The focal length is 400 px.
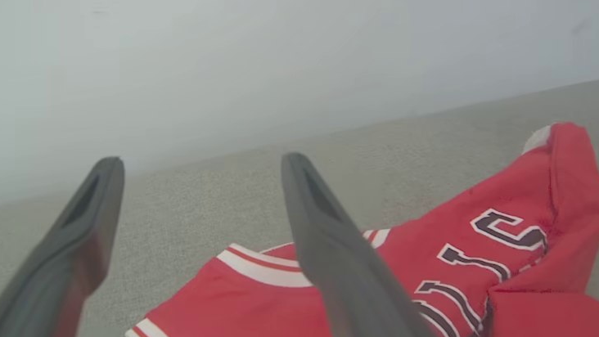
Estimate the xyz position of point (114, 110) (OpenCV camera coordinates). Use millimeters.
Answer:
(-268, -84, 546)

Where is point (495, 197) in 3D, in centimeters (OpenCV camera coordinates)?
(13.0, 1.9, 29.8)

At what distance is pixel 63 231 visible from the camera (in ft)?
0.242

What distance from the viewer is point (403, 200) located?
0.388m

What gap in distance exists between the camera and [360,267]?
7.3 centimetres

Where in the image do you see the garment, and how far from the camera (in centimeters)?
[437, 280], 26.5 centimeters

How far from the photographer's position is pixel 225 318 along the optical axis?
260mm

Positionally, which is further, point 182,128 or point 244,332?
point 182,128

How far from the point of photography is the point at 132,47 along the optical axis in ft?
1.684

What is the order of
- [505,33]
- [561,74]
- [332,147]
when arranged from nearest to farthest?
[332,147]
[505,33]
[561,74]

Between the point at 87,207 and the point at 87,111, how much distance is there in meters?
0.527

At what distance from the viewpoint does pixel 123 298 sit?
0.942ft

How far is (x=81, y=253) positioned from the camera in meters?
0.073

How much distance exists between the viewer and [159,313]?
268 mm

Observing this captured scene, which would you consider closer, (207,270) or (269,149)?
(207,270)

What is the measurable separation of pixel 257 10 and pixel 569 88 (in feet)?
1.526

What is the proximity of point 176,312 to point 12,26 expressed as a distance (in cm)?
42.9

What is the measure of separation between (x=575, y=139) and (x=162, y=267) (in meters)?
0.306
